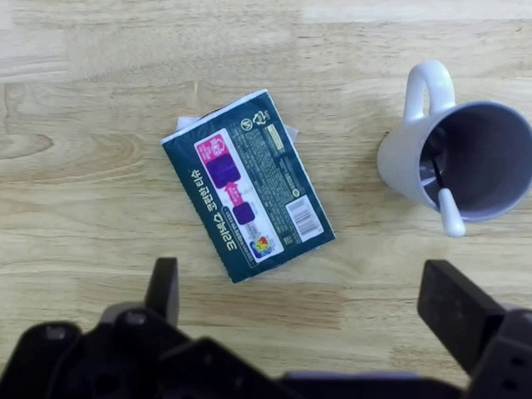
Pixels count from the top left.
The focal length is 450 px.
Judging from the image, the dark green packet at pixel x=246, y=185 is about 16 cm long.
Measured across, the dark green packet at pixel x=246, y=185 comes to 11 cm.
Between the spoon at pixel x=451, y=212 and the dark green packet at pixel x=246, y=185, the one closer to the camera is the spoon.
